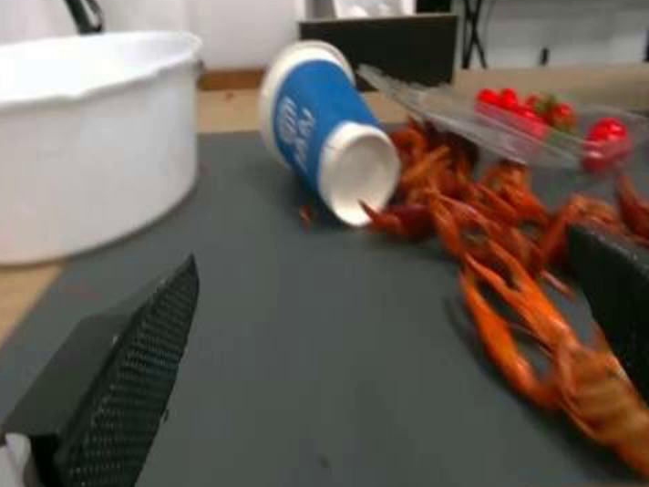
How much further from the lens than the surface at (x=29, y=486) is the surface at (x=328, y=283), in mm?
The surface at (x=328, y=283) is 214 mm farther back.
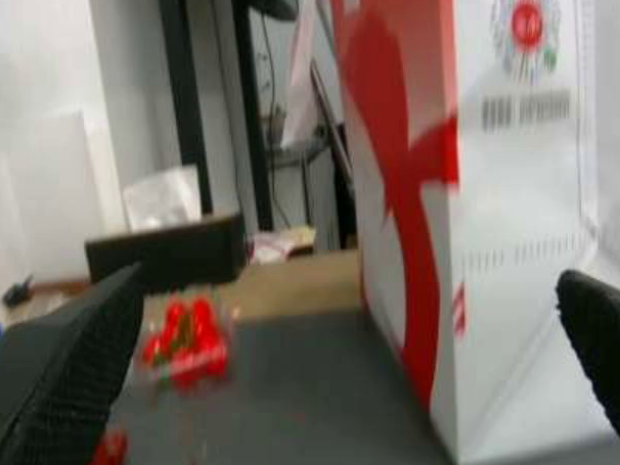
How much further from the lens than the surface at (x=538, y=92) is the surface at (x=309, y=351), in mm?
The surface at (x=309, y=351) is 215 mm farther back.
